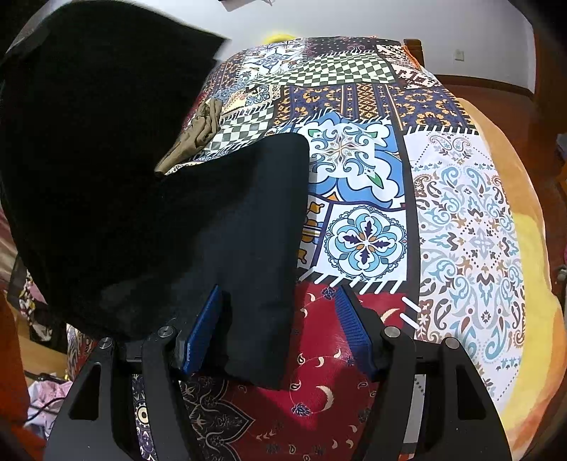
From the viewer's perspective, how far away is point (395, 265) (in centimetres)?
12.8

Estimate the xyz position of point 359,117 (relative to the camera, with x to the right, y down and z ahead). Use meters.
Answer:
(0.099, -0.143, 0.226)

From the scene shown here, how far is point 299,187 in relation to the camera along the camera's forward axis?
150mm

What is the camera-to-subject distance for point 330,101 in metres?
0.268

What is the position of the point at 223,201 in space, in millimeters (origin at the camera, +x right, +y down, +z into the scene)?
(-40, -25, 156)

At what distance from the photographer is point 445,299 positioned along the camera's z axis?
0.328 ft

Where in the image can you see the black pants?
(248, 231)

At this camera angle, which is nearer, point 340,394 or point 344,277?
point 340,394

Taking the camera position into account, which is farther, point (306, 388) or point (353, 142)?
point (353, 142)

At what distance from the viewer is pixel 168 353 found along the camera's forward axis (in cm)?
6.3

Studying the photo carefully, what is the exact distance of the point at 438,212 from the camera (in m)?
0.132

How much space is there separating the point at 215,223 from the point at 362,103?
0.247 metres

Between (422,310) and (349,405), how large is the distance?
68 millimetres

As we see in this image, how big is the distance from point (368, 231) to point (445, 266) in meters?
0.063

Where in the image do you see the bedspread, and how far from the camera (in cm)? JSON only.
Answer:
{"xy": [461, 212], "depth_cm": 12.2}

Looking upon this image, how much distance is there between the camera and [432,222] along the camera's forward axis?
0.429 feet

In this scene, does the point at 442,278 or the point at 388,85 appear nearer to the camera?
the point at 442,278

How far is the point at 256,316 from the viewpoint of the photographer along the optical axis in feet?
0.363

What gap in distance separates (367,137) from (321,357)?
7.93 inches
